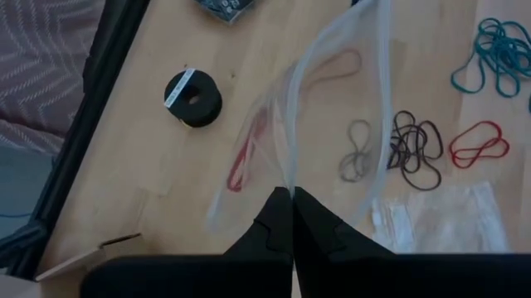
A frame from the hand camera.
How wide does the hand have to open to take the black round roll at x=192, y=95? -> 7.2 cm
